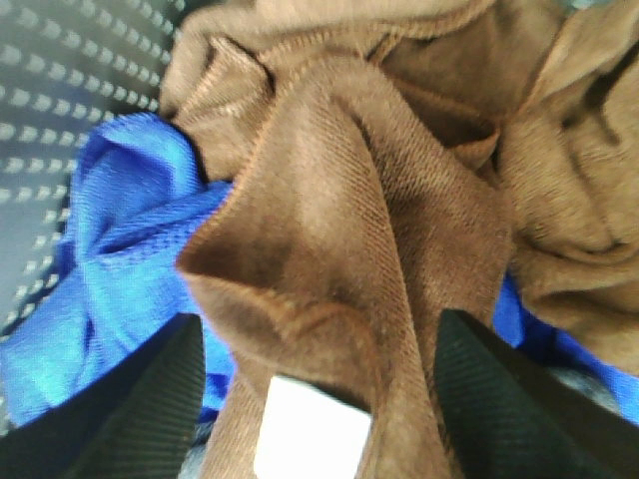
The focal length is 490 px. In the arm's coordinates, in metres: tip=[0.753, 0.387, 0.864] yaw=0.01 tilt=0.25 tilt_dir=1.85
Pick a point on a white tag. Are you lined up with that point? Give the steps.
White tag: pixel (311, 434)
Going straight down, the gripper lands at: (317, 344)
Gap right in the image ≈ -0.001 m
Gap up in the image ≈ -0.027 m
Image right, in the arm's axes = (cos(yaw), sin(yaw)) = (cos(0.01), sin(0.01)) = (1.000, 0.010)
Image up, in the arm's axes = (-sin(yaw), cos(yaw)) = (-0.010, 1.000)
Move = gap right · image right + gap up · image up = -0.001 · (1.000, 0.010) + (-0.027) · (-0.010, 1.000) = (-0.001, -0.027) m
Goal = tip + move = (0.753, 0.387) + (-0.001, -0.027) = (0.752, 0.360) m
Length of the move = √((-0.001)² + (-0.027)²) = 0.027 m
Lined up (within 0.02 m)? 0.027 ≥ 0.02, so no
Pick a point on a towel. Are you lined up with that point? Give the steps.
Towel: pixel (379, 200)
Going straight down, the gripper lands at: (317, 344)
Gap right in the image ≈ 0.016 m
Gap up in the image ≈ 0.034 m
Image right, in the arm's axes = (cos(yaw), sin(yaw)) = (cos(0.01), sin(0.01)) = (1.000, 0.010)
Image up, in the arm's axes = (-sin(yaw), cos(yaw)) = (-0.010, 1.000)
Move = gap right · image right + gap up · image up = 0.016 · (1.000, 0.010) + 0.034 · (-0.010, 1.000) = (0.016, 0.034) m
Goal = tip + move = (0.753, 0.387) + (0.016, 0.034) = (0.769, 0.421) m
Length of the move = √(0.016² + 0.034²) = 0.038 m
Lined up (within 0.02 m)? 0.038 ≥ 0.02, so no
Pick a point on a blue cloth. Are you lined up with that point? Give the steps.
Blue cloth: pixel (121, 270)
Going straight down, the gripper lands at: (317, 344)
Gap right in the image ≈ -0.066 m
Gap up in the image ≈ 0.008 m
Image right, in the arm's axes = (cos(yaw), sin(yaw)) = (cos(0.01), sin(0.01)) = (1.000, 0.010)
Image up, in the arm's axes = (-sin(yaw), cos(yaw)) = (-0.010, 1.000)
Move = gap right · image right + gap up · image up = -0.066 · (1.000, 0.010) + 0.008 · (-0.010, 1.000) = (-0.066, 0.007) m
Goal = tip + move = (0.753, 0.387) + (-0.066, 0.007) = (0.687, 0.394) m
Length of the move = √((-0.066)² + 0.007²) = 0.066 m
Lined up (within 0.02 m)? 0.066 ≥ 0.02, so no
